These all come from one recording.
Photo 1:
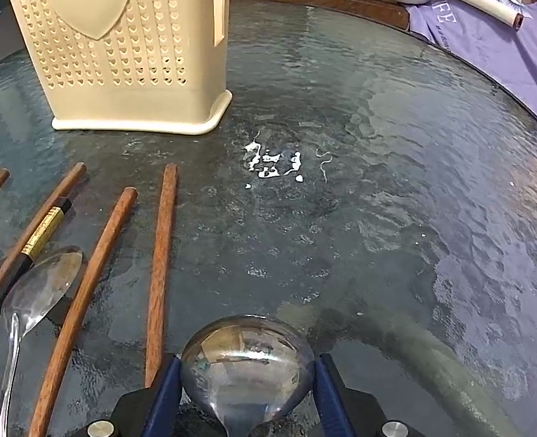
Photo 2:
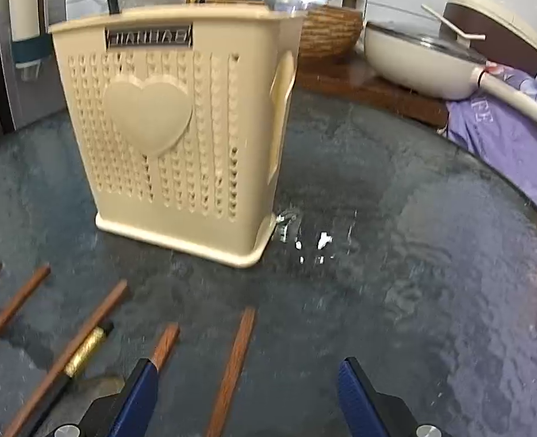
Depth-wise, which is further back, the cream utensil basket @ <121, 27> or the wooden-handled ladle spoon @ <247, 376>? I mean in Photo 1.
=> The more distant is the cream utensil basket.
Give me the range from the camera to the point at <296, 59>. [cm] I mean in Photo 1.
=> The point at <296, 59> sits about 32.5 cm away.
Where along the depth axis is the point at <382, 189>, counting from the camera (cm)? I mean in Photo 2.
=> Close to 33.6 cm.
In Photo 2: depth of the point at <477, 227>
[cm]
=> The camera is 30.4 cm from the point at <477, 227>.
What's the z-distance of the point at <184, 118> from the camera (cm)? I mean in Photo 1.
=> Around 21.8 cm.
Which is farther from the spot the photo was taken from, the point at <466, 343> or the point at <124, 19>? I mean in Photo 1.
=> The point at <124, 19> is the farther one.
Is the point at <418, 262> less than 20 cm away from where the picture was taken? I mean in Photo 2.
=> no
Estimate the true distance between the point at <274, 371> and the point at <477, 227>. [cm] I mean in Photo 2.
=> About 25.2 cm, straight-line.
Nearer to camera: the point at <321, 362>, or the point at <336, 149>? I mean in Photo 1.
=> The point at <321, 362> sits closer.
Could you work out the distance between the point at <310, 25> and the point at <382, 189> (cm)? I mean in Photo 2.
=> approx 49.3 cm
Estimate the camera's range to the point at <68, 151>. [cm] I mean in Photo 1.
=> I'd estimate 21.3 cm.
